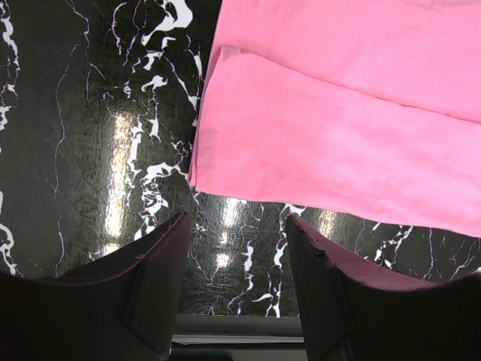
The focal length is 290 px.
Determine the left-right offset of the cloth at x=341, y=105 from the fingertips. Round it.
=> Right: 4in
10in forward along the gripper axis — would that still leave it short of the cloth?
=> No
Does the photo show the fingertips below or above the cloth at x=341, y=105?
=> Below
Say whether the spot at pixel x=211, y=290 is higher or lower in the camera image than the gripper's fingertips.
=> Lower
